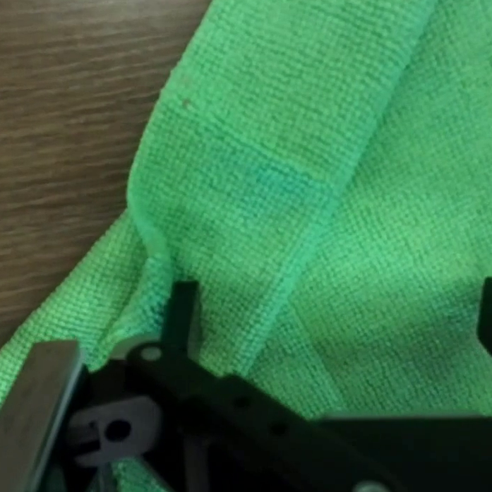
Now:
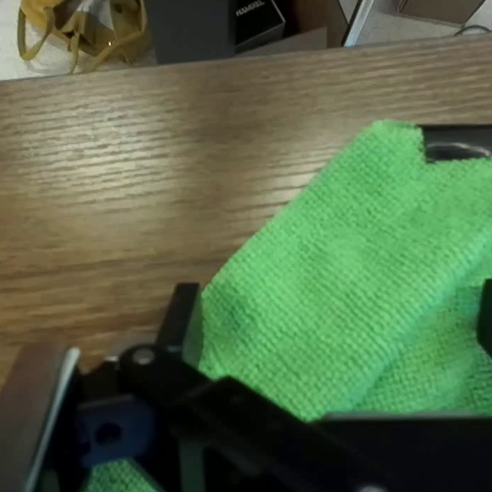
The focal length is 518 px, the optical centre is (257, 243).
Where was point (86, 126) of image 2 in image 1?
out of view
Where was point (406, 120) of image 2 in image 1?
out of view
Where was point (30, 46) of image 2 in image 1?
out of view
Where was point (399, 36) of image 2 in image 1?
out of view
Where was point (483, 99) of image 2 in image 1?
out of view
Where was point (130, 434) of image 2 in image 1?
on the gripper
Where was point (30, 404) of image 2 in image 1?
on the gripper
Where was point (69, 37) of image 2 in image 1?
out of view
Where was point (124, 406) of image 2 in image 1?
on the gripper
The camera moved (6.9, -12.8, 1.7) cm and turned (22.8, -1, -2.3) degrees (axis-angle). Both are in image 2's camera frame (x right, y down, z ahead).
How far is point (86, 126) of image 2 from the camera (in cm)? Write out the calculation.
In image 1: out of view, so can't triangulate
Estimated depth ≈ 17.9 cm
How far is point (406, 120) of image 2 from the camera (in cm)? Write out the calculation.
In image 1: out of view, so can't triangulate
Estimated depth ≈ 18.4 cm
